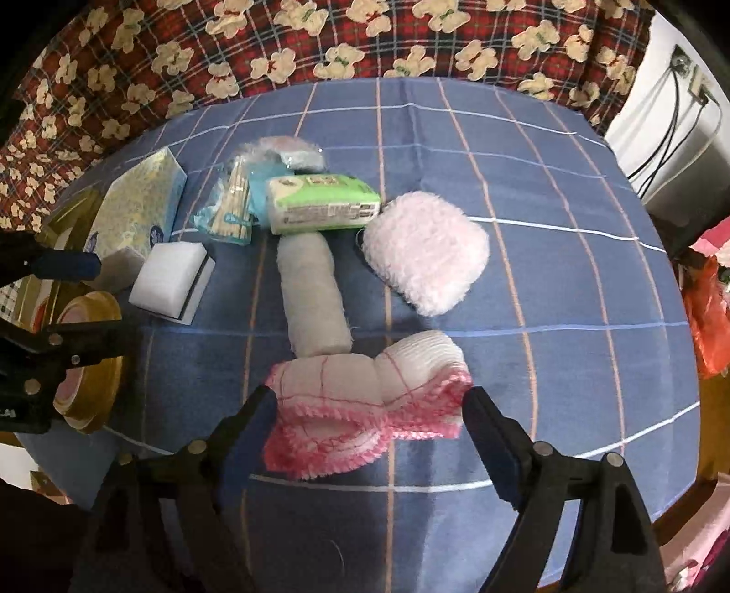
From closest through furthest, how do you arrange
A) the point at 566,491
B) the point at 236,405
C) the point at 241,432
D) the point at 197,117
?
the point at 566,491
the point at 241,432
the point at 236,405
the point at 197,117

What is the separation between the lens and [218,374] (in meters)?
0.166

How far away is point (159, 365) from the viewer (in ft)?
0.550

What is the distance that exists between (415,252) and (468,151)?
0.552ft

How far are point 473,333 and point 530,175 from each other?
0.187m

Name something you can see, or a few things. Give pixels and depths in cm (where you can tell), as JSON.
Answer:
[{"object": "red bear-print blanket", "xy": [319, 41]}, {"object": "white rolled towel", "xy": [313, 292], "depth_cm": 15.4}, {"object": "fluffy pink cloth", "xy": [424, 251], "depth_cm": 15.4}, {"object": "green tissue pack", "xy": [319, 203], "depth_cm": 15.6}]

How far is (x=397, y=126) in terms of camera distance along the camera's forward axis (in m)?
0.252

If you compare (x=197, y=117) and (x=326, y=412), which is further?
(x=197, y=117)

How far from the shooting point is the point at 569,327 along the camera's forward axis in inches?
6.53

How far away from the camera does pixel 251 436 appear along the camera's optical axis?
0.082 meters

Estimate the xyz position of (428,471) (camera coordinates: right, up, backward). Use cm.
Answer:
(3.4, -9.0, -14.0)

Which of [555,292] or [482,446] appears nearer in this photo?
[482,446]

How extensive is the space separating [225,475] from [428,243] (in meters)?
0.147

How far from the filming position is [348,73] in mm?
309

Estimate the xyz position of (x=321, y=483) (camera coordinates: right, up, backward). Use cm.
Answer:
(-2.7, -9.9, -14.0)

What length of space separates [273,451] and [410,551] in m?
0.104

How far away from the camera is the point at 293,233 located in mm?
165

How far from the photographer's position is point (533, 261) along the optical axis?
7.35 inches
